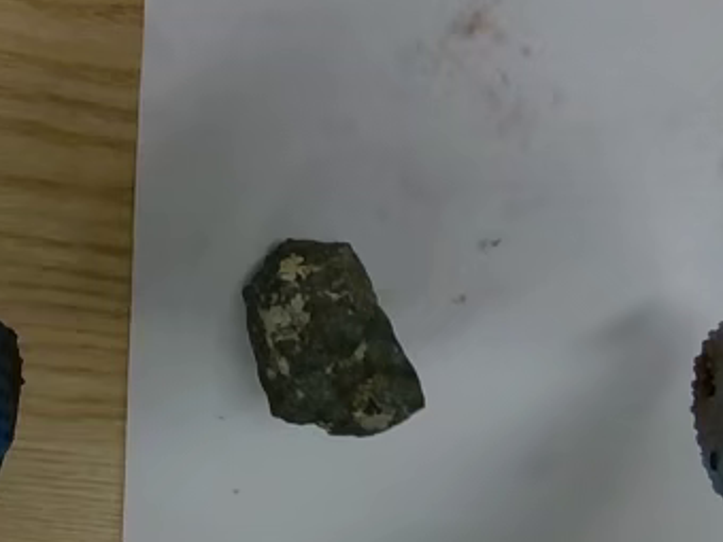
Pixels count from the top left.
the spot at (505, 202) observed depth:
0.121 meters
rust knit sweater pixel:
No rust knit sweater in view
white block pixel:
White block not visible
